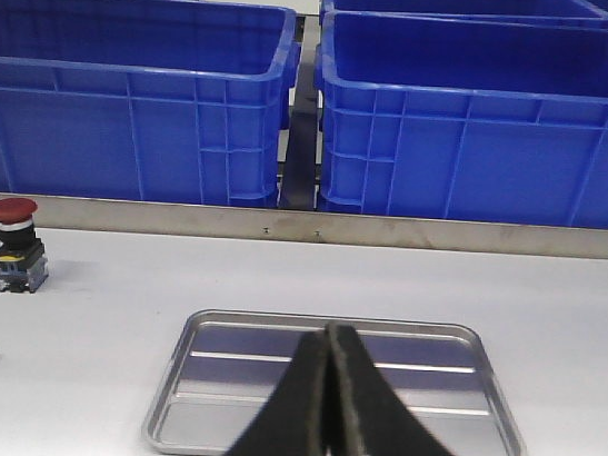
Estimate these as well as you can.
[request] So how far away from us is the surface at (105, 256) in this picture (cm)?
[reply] Approx. 55.4 cm
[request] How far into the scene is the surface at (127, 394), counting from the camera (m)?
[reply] Approx. 0.380 m
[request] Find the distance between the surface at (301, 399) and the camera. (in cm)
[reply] Approx. 8.5 cm
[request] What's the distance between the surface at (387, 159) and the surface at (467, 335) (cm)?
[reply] Approx. 20.2 cm
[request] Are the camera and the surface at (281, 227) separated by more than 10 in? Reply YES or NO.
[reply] YES
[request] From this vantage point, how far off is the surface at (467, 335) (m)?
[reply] Approx. 0.449 m
